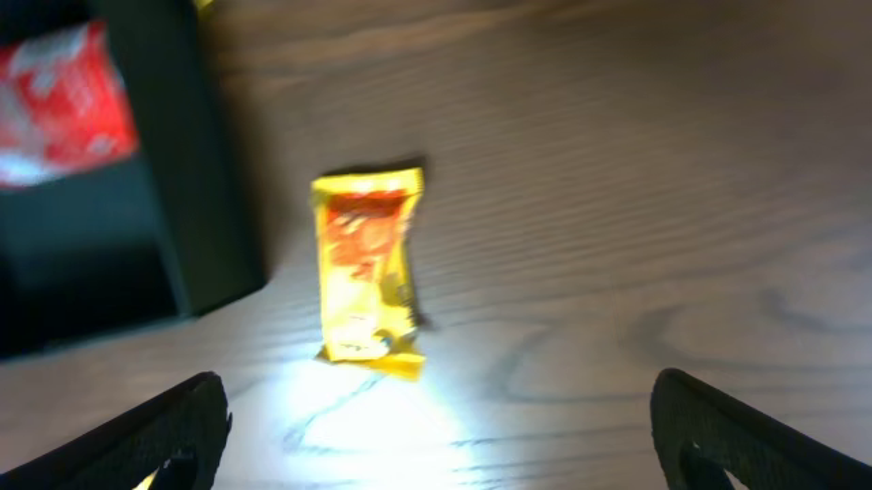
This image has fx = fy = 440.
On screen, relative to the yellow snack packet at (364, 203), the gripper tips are lower.
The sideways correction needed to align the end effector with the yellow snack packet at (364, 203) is 4 cm to the left.
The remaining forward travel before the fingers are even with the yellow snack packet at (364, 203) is 17 cm.
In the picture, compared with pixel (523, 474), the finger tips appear higher.
